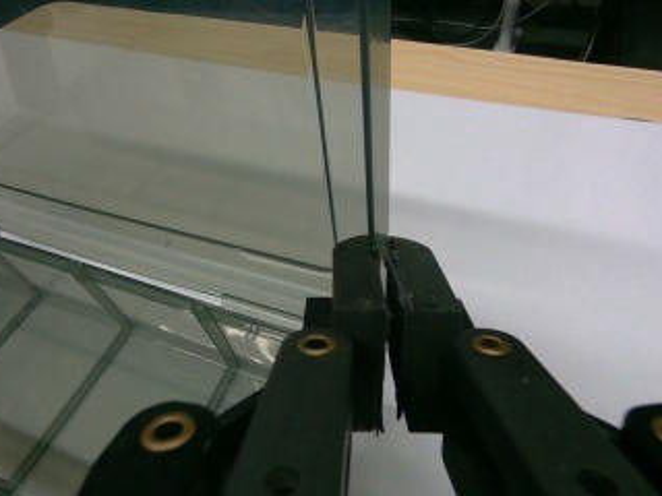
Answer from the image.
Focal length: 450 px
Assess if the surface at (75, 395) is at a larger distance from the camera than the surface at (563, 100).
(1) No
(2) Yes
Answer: 1
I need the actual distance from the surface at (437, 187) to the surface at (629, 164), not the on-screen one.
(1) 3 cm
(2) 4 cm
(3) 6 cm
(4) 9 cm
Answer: 4
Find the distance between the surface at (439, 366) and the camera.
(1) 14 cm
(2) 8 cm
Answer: 2
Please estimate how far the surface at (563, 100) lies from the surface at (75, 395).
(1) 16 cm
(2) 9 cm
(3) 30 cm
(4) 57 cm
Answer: 3
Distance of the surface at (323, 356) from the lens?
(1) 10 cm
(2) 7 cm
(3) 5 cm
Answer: 2
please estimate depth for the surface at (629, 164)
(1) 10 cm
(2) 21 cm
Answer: 2
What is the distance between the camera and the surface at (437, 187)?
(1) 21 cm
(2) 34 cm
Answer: 1
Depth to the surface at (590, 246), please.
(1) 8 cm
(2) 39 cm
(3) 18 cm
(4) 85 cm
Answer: 3
